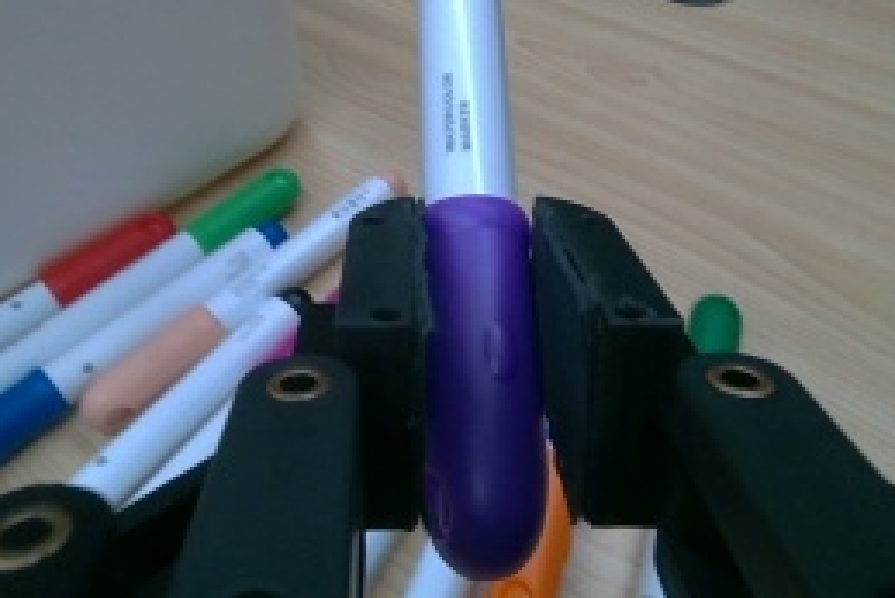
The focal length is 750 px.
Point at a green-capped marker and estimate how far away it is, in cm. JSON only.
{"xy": [260, 202], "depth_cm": 27.4}
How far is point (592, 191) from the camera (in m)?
0.292
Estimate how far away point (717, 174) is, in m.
0.297
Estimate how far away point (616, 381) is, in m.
0.072
